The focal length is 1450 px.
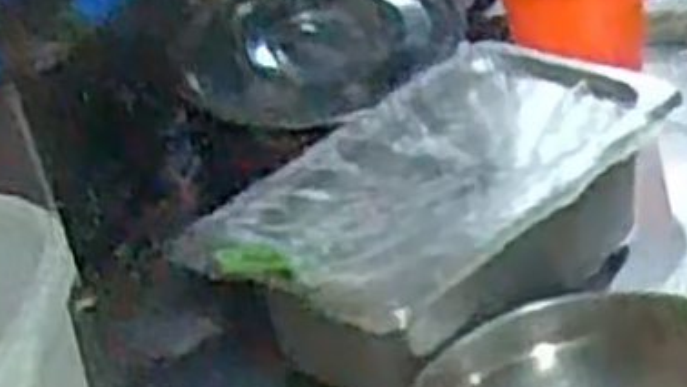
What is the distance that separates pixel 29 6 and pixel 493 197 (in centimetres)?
28.9

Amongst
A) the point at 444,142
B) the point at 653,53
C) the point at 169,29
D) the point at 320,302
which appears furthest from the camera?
the point at 653,53

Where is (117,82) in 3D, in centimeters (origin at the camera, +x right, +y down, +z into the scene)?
(-13.6, -6.7, 89.7)

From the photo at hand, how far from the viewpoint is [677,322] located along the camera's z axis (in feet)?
2.47

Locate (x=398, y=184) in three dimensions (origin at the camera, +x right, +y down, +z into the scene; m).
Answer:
(0.031, -0.005, 0.806)

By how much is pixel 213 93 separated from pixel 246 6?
84 millimetres

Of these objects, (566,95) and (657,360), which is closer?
(657,360)

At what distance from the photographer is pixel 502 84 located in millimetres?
886

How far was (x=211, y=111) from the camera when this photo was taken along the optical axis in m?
0.93

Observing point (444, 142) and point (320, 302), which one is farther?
point (444, 142)

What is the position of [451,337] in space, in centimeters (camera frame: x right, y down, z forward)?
(5.5, 7.3, 73.8)

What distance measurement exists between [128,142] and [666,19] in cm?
43.2

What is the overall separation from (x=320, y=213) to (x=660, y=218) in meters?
0.22

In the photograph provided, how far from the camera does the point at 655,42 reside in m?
1.06

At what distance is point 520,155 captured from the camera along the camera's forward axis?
809 mm

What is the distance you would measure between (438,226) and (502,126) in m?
0.12

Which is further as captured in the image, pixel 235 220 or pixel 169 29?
pixel 169 29

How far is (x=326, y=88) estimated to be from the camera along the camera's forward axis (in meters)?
0.98

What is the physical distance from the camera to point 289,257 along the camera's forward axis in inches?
29.70

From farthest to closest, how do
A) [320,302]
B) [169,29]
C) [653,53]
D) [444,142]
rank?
[653,53]
[169,29]
[444,142]
[320,302]

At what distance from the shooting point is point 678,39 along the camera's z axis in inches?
41.96

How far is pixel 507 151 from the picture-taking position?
0.81m

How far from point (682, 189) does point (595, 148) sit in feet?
0.42
